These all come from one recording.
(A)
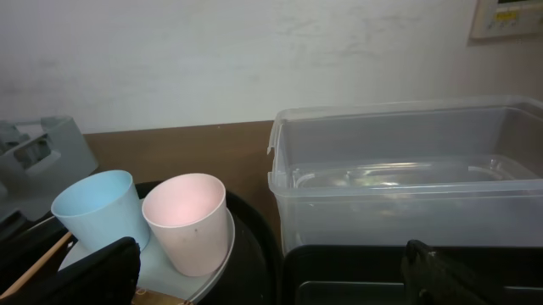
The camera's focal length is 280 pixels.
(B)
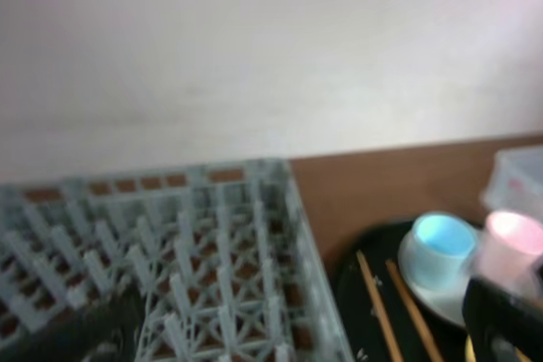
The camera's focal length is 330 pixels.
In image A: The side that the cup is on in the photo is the left.
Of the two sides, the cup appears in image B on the right.
